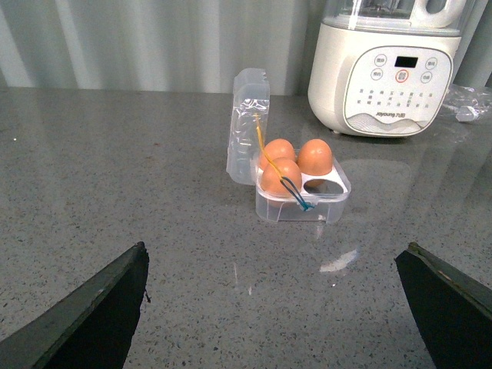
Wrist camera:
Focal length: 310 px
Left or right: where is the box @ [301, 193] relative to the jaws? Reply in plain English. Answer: For alignment with the box @ [301, 193], the direction of travel is right.
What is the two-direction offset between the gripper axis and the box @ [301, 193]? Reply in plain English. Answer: Aligning the claw with the box @ [301, 193] in the gripper's own frame takes 4.8cm right and 8.8cm down.
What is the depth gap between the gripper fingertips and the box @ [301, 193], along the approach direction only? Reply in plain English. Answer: In the pointing direction, the distance still to close between the jaws and the box @ [301, 193] is 18.7cm.
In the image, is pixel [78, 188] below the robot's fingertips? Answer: No.
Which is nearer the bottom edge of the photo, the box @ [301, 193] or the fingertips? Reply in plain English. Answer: The fingertips are closer to the bottom edge than the box @ [301, 193].
